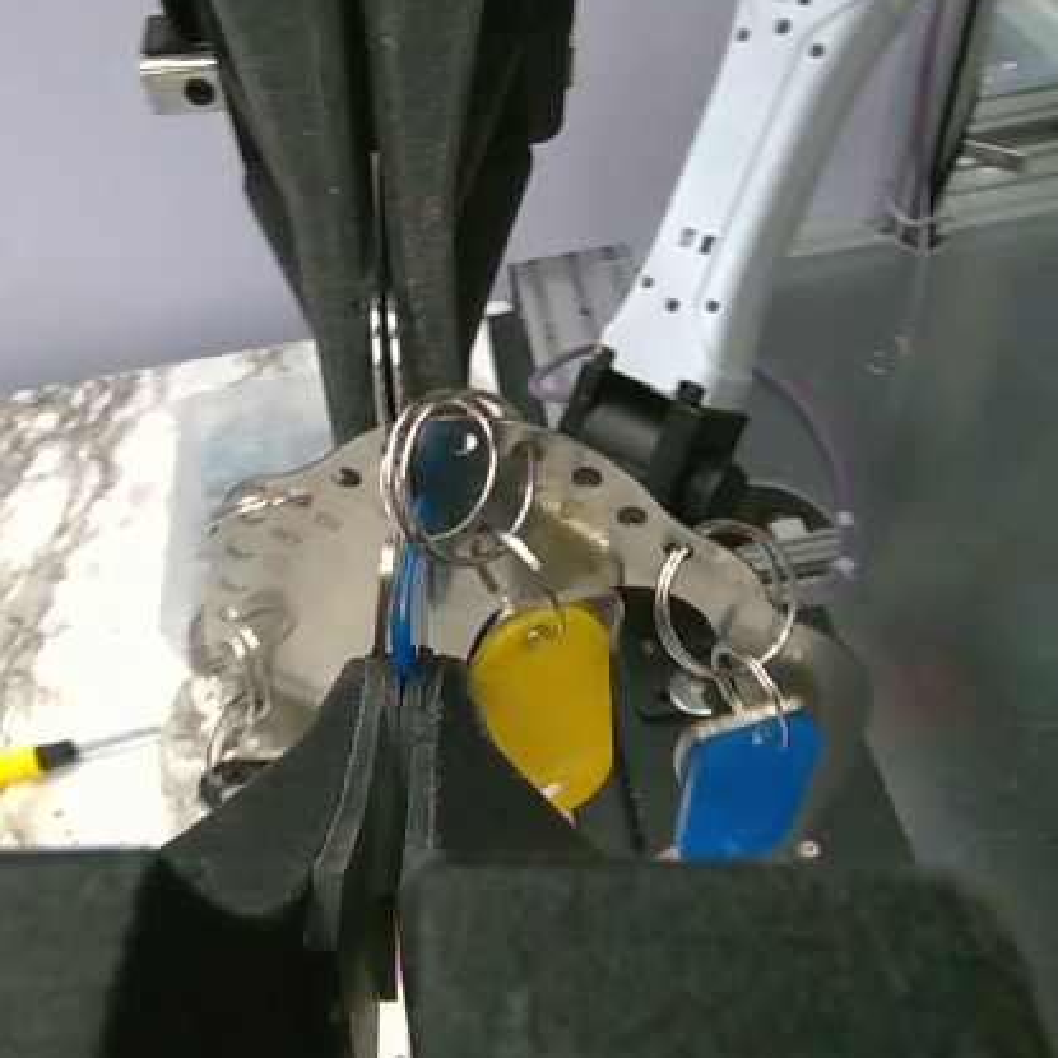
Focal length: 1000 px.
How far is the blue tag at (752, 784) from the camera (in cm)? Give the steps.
Real size ≈ 2.0 cm
Opposite edges: (681, 777), (805, 790)
Size in pixels = √((805 − 681)² + (790 − 777)²) = 125 px
Distance from the camera = focal length × real size / size in pixels = 1000 × 2.0 / 125 = 16.0 cm
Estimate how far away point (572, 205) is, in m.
0.75
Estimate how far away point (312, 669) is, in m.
0.16
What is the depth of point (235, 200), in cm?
70.5
